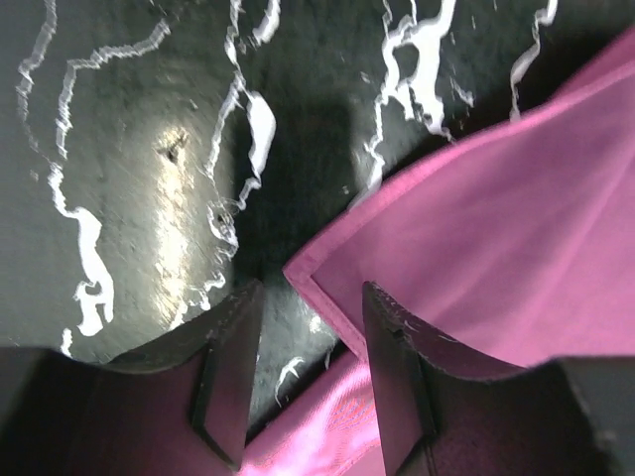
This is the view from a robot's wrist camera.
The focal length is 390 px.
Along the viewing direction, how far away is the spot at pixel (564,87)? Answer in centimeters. 13.5 cm
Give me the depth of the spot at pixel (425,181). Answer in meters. 0.142 m
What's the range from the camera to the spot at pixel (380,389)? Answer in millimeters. 115 mm
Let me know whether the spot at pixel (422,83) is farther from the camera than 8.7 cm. Yes
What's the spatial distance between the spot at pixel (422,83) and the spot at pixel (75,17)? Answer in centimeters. 11.0 cm
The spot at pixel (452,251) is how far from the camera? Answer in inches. 6.1 in
